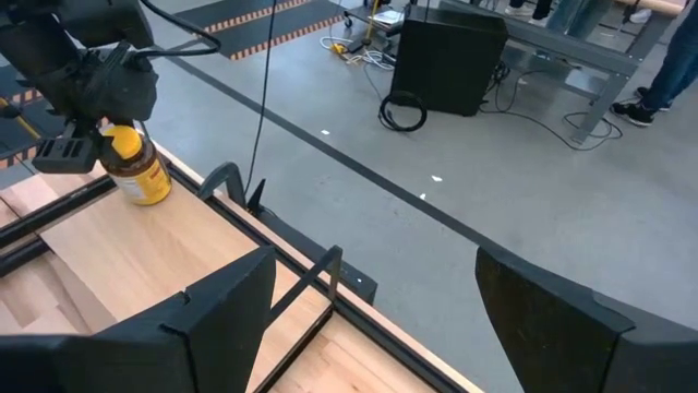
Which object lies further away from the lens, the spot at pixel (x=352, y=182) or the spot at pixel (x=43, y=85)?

Of the spot at pixel (x=352, y=182) and the spot at pixel (x=43, y=85), the more remote from the camera is the spot at pixel (x=352, y=182).

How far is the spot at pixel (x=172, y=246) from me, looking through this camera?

The spot at pixel (x=172, y=246) sits 53 centimeters from the camera.

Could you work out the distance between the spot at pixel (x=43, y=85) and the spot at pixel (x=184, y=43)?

The distance separating the spot at pixel (x=43, y=85) and the spot at pixel (x=184, y=43) is roughly 285 centimeters.

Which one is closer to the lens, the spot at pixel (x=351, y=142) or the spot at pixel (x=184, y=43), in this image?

The nearer to the camera, of the spot at pixel (x=351, y=142) and the spot at pixel (x=184, y=43), is the spot at pixel (x=351, y=142).

